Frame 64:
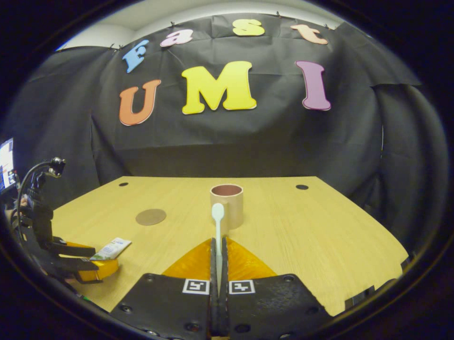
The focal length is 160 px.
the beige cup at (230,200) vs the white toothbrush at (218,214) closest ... The white toothbrush.
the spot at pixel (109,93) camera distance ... 63.9 centimeters.
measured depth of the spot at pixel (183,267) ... 8.4 centimeters.
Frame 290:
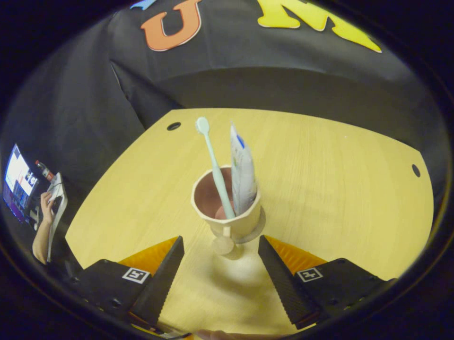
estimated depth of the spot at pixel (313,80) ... 24.8 centimeters.
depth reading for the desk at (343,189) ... 20.4 centimeters.
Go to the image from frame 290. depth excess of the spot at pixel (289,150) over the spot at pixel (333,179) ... 6.8 centimeters.
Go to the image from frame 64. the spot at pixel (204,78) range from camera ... 59.5 centimeters.
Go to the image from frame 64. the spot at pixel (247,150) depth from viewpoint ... 64.9 centimeters.
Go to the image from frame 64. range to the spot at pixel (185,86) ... 61.7 centimeters.
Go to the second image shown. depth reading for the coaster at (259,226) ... 20.0 centimeters.
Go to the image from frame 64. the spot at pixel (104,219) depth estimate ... 31.5 centimeters.
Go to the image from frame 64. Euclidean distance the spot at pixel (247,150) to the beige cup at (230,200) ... 39.6 centimeters.
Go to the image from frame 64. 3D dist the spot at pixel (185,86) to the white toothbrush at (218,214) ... 71.6 centimeters.
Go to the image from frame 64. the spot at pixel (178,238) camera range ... 27.6 centimeters.
